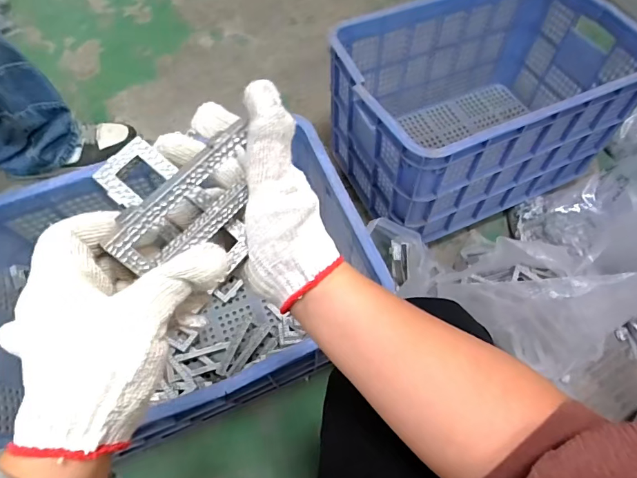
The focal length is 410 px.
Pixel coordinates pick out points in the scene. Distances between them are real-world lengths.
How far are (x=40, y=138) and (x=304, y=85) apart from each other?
57.4 cm

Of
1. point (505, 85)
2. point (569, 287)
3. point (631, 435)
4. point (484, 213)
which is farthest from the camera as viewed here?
point (505, 85)

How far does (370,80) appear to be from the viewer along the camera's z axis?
85.6 cm

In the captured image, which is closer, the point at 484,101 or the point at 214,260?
the point at 214,260

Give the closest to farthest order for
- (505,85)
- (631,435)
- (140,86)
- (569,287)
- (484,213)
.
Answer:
(631,435) < (569,287) < (484,213) < (505,85) < (140,86)

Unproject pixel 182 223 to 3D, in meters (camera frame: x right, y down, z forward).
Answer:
(-0.090, -0.010, 0.280)

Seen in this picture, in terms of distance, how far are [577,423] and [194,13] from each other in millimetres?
1276

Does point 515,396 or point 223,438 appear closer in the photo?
point 515,396

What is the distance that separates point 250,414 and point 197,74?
0.840 metres

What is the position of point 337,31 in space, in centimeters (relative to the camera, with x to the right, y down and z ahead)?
(3.4, -36.9, 74.0)

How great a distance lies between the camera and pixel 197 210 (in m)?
0.283

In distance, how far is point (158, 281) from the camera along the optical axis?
0.791ft

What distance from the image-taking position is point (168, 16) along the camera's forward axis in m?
1.154

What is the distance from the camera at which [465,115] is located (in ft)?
3.214

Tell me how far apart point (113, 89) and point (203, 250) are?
1025 mm

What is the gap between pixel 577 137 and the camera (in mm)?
717

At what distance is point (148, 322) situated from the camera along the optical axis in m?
0.223

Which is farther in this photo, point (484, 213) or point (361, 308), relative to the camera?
point (484, 213)

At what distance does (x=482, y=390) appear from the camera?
25.0 centimetres

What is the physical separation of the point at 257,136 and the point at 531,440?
0.240m

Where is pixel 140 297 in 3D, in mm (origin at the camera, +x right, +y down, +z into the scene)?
(-98, 32, 232)

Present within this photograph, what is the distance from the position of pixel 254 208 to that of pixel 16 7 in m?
1.268

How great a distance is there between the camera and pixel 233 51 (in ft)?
3.509
